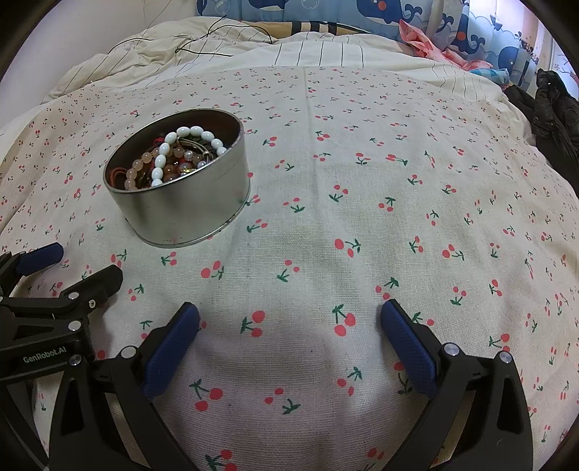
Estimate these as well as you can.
Point [170, 298] sits 10.6 centimetres from the camera.
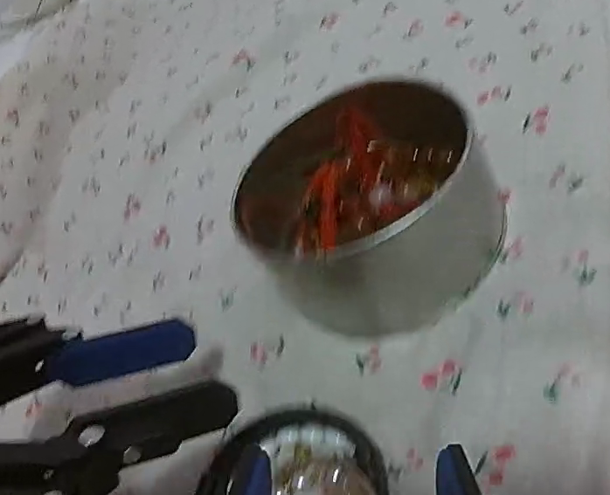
Point [599, 271] sits 15.8 centimetres from the camera.
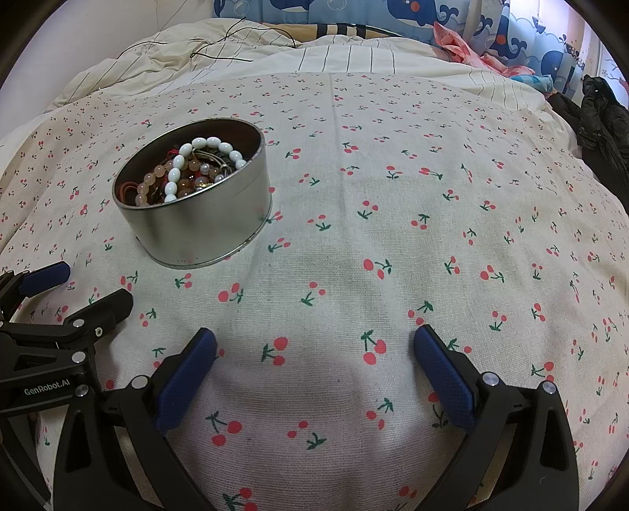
Point [388, 206] sits 13.9 centimetres from the camera.
